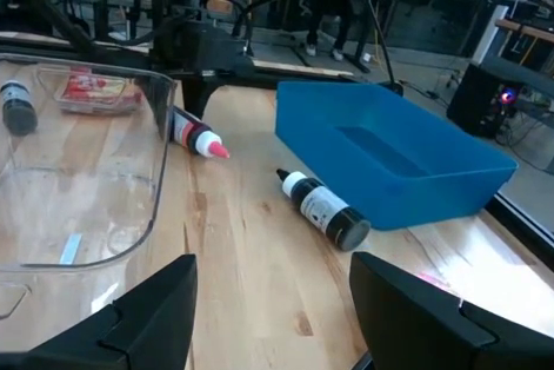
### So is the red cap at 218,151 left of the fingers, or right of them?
Left.

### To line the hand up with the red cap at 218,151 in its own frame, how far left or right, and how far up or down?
Left: 0.043 meters, down: 0.034 meters.

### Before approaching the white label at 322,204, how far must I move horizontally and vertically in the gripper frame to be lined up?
Right: 0.060 meters, down: 0.065 meters.

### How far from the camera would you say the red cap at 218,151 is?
About 0.426 meters.

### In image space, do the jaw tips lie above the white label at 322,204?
No.

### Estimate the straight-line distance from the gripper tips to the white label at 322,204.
About 0.254 meters.

